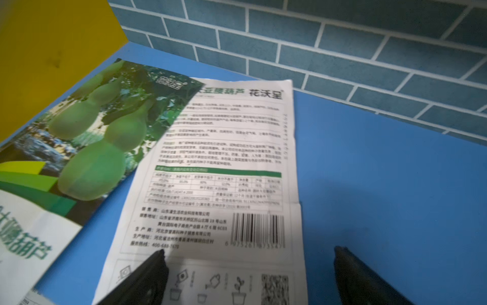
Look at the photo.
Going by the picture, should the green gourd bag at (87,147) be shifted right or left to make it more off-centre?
left
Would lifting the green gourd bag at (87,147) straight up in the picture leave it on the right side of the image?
no
